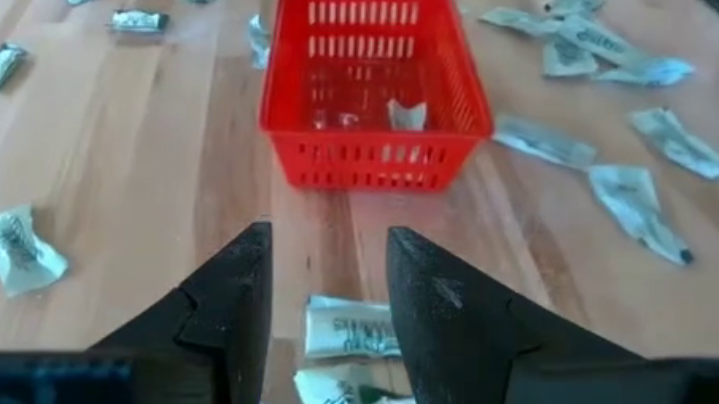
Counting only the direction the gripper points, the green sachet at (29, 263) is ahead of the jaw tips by 5.3 in.
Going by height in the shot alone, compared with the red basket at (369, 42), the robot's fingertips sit lower.
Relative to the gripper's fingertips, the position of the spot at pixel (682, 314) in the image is lower.
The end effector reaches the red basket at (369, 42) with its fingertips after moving 1.8 in right, 0.4 in up and 11.2 in forward.
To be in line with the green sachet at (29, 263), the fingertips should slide 5.7 in left.
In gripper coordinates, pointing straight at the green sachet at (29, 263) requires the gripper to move down.
